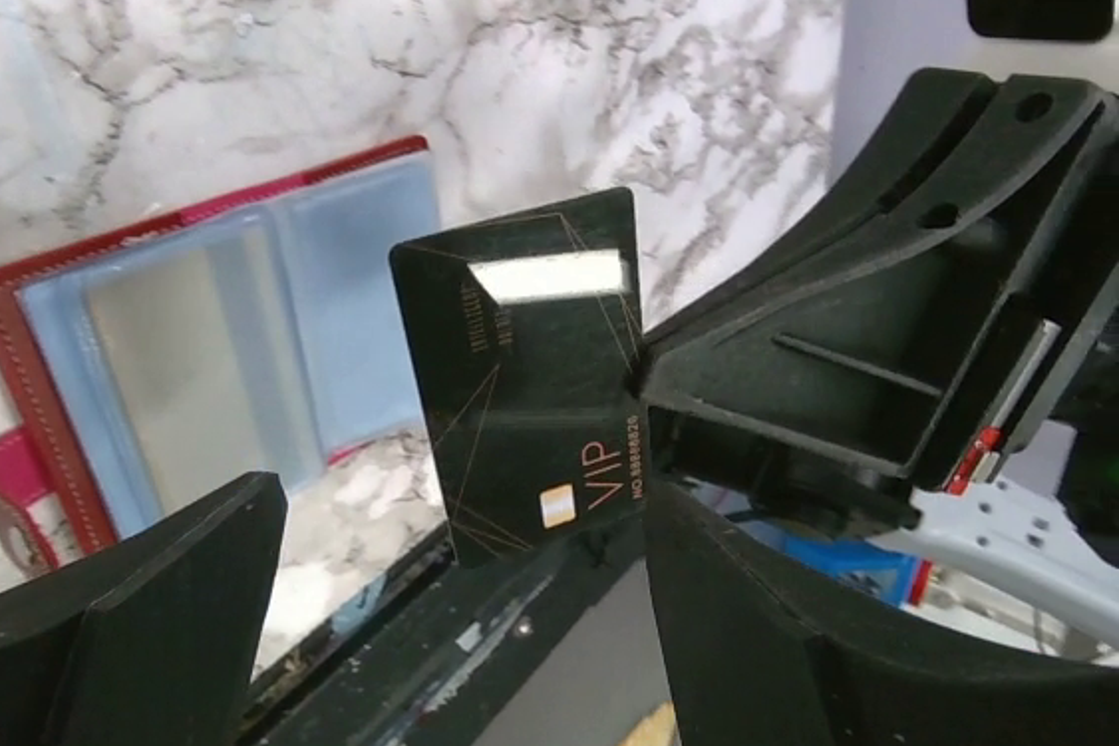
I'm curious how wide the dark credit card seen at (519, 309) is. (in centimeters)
roughly 5cm
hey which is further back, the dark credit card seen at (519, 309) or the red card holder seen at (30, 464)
It would be the red card holder.
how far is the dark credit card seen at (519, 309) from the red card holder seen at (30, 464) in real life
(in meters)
Approximately 0.14m.
